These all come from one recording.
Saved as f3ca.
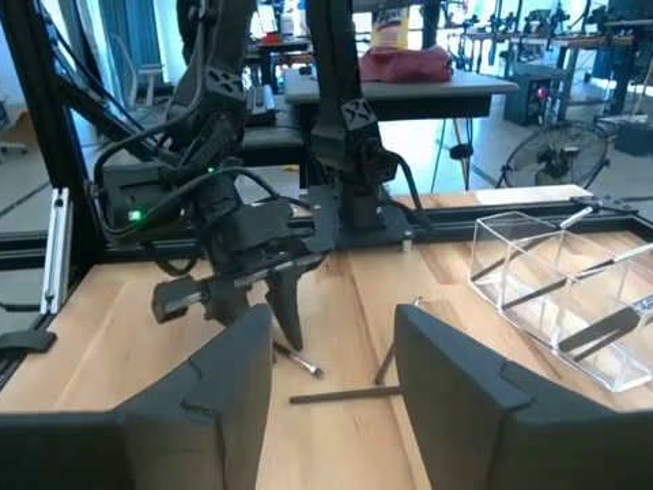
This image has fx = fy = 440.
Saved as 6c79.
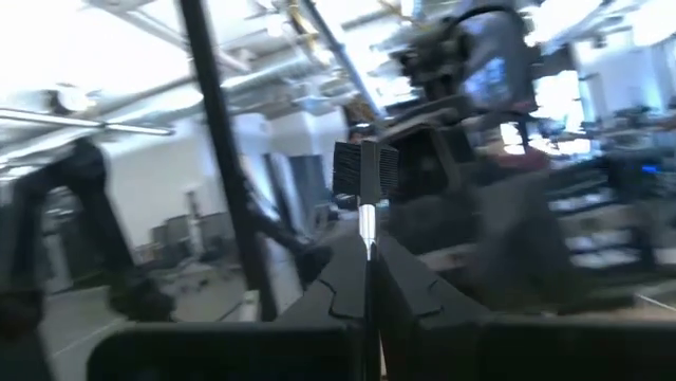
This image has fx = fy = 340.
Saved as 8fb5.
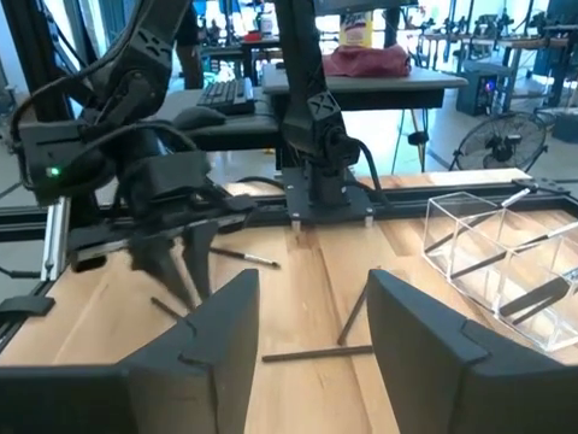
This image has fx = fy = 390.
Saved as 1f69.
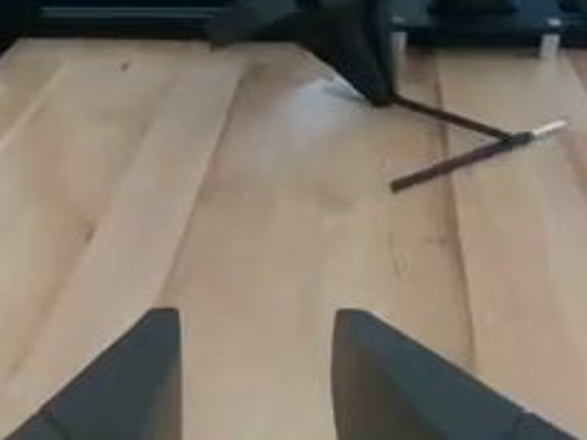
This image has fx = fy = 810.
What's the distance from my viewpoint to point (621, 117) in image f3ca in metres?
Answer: I'd say 3.757 metres.
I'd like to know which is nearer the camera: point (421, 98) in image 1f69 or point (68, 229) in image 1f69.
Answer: Closer: point (68, 229) in image 1f69
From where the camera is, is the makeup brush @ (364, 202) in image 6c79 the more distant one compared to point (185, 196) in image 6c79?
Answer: nope
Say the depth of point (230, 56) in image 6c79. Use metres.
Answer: 3.888 metres or so.
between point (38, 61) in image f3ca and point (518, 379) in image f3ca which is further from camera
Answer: Point (38, 61) in image f3ca.
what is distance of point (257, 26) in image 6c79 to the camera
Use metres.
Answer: Maybe 3.534 metres.
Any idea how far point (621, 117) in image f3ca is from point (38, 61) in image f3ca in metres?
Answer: Looks like 4.355 metres.
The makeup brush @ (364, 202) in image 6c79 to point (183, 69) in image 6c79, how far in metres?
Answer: Around 4.213 metres.
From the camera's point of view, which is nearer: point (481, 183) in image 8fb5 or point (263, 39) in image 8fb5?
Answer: Pretty sure it's point (481, 183) in image 8fb5.
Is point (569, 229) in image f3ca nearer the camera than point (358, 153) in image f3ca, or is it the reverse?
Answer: Point (358, 153) in image f3ca is closer.
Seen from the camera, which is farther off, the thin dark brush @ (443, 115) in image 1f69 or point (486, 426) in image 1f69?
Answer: Probably the thin dark brush @ (443, 115) in image 1f69.
